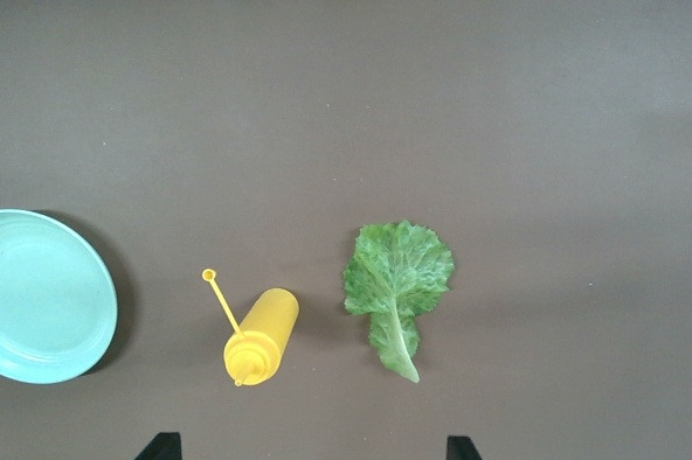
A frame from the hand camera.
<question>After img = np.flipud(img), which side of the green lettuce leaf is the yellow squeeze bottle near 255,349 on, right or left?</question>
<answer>left</answer>
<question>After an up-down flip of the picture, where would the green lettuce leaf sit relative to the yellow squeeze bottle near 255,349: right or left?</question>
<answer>right</answer>
